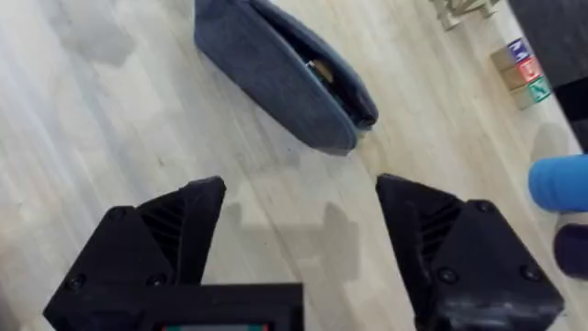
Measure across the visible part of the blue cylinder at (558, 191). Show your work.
Actual size ≈ 7.1 cm
Opposite edges: (558, 157), (558, 211)
Size in the image = 211 − 157 = 54 px
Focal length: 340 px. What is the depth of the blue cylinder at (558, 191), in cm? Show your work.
Distance from the camera = focal length × actual size / size in the image = 340 × 7.1 / 54 = 44.7 cm
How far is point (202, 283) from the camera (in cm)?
36.5
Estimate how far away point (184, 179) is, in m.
0.37
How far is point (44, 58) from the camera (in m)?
0.36
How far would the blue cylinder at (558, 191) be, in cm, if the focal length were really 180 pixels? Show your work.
Distance from the camera = focal length × actual size / size in the image = 180 × 7.1 / 54 = 23.7 cm
